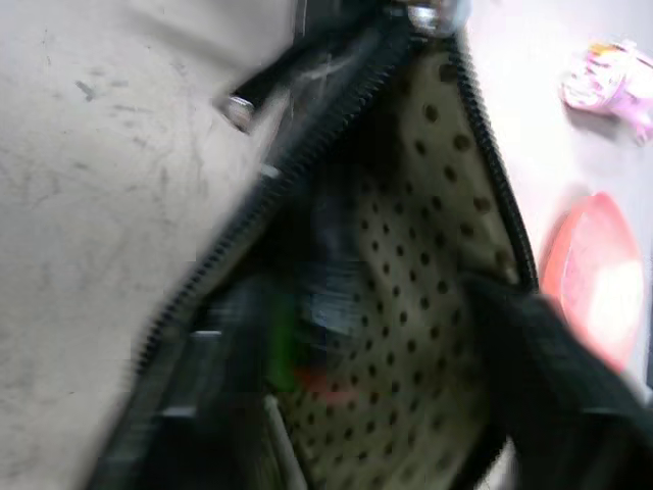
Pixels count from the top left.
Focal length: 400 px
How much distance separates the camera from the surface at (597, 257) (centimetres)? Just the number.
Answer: 40.0
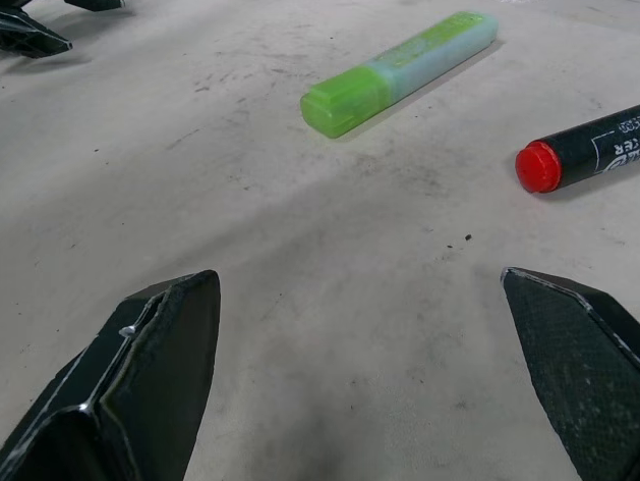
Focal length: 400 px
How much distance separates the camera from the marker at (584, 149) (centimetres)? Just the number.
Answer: 13.3
